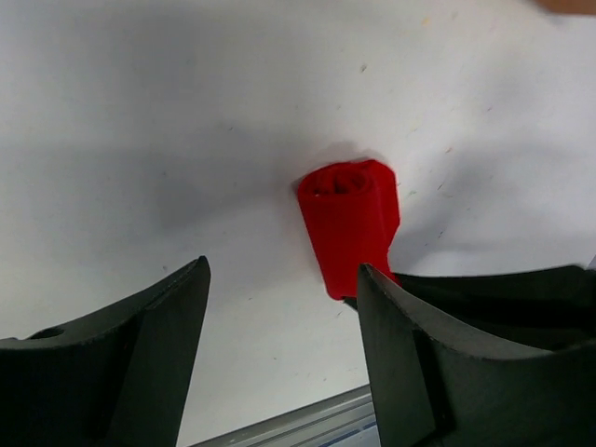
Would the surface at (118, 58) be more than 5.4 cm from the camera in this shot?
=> Yes.
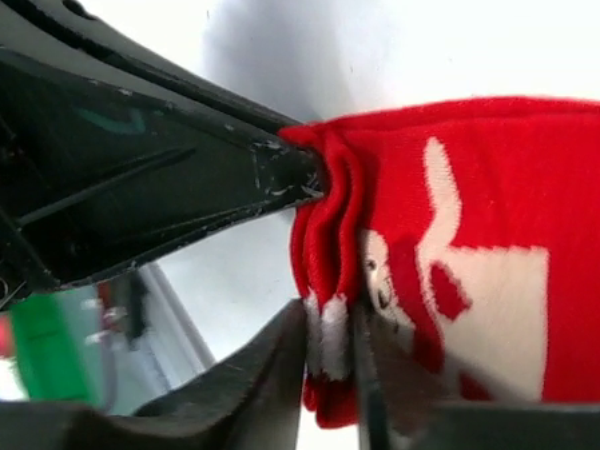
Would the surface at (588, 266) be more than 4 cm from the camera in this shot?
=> Yes.
